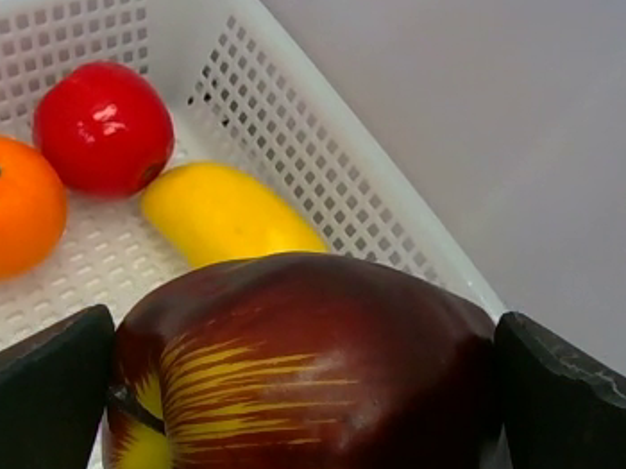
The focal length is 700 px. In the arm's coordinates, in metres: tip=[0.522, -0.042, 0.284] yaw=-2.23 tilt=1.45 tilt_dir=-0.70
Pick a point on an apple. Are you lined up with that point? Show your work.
Apple: pixel (313, 403)
Spot straight below the gripper: (301, 330)
Gap right in the picture: about -0.005 m
Gap up in the picture: about -0.026 m
Picture right, in the arm's axes = (cos(yaw), sin(yaw)) = (cos(-2.23), sin(-2.23)) = (-0.612, -0.790)
Picture up, in the arm's axes = (-sin(yaw), cos(yaw)) = (0.790, -0.612)
Move = gap right * picture right + gap up * picture up = -0.005 * (-0.612, -0.790) + (-0.026) * (0.790, -0.612) = (-0.017, 0.020) m
Goal = tip + move = (0.522, -0.042) + (-0.017, 0.020) = (0.505, -0.022) m
Distance to move = sqrt((-0.017)^2 + 0.020^2) = 0.026 m
Lined up (within 0.02 m)? 0.026 >= 0.02, so no
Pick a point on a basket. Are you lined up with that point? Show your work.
Basket: pixel (296, 153)
Spot straight below the gripper: (301, 330)
Gap right in the picture: about 0.038 m
Gap up in the picture: about 0.215 m
Picture right, in the arm's axes = (cos(yaw), sin(yaw)) = (cos(-2.23), sin(-2.23)) = (-0.612, -0.790)
Picture up, in the arm's axes = (-sin(yaw), cos(yaw)) = (0.790, -0.612)
Move = gap right * picture right + gap up * picture up = 0.038 * (-0.612, -0.790) + 0.215 * (0.790, -0.612) = (0.147, -0.162) m
Goal = tip + move = (0.522, -0.042) + (0.147, -0.162) = (0.669, -0.204) m
Distance to move = sqrt(0.147^2 + (-0.162)^2) = 0.219 m
Lined up (within 0.02 m)? 0.219 >= 0.02, so no
